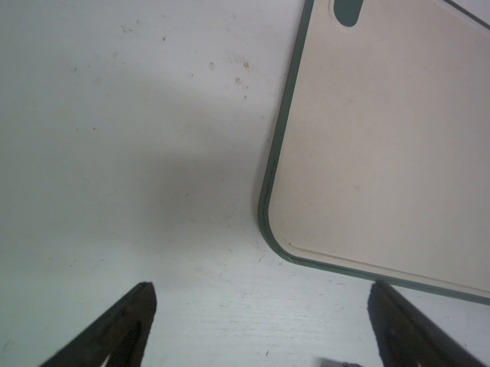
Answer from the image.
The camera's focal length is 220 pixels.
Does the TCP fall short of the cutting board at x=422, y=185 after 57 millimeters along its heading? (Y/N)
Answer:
Y
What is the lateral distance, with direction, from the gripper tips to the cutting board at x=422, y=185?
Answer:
14.9 centimeters to the right
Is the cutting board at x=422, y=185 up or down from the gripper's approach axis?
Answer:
down
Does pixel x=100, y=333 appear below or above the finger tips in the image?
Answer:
below
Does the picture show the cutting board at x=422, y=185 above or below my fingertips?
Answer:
above
